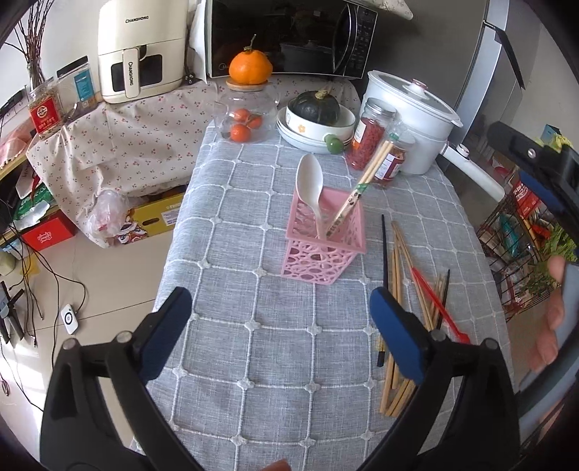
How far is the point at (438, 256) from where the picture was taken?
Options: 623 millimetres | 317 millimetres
317 millimetres
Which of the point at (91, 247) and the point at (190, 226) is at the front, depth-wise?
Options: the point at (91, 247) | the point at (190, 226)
the point at (190, 226)
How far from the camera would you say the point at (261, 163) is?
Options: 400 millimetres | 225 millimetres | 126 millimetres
400 millimetres
